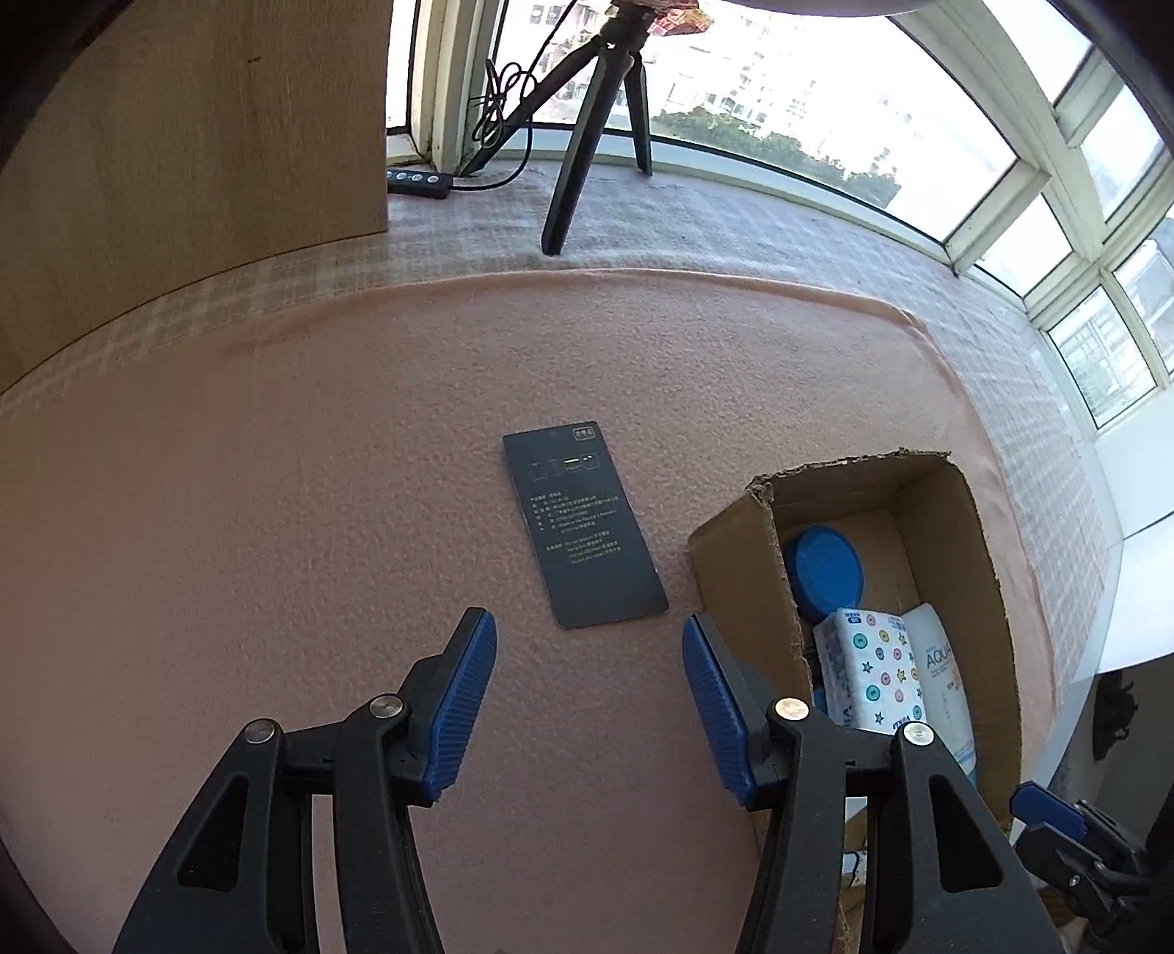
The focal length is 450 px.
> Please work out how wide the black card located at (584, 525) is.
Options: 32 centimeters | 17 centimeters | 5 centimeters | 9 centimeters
5 centimeters
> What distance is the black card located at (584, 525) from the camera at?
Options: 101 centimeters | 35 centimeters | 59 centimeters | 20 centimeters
20 centimeters
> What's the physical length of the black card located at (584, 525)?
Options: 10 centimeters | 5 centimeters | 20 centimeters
10 centimeters
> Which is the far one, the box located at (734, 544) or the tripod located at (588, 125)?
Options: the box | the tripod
the tripod
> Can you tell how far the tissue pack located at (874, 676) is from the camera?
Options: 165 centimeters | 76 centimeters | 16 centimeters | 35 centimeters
16 centimeters
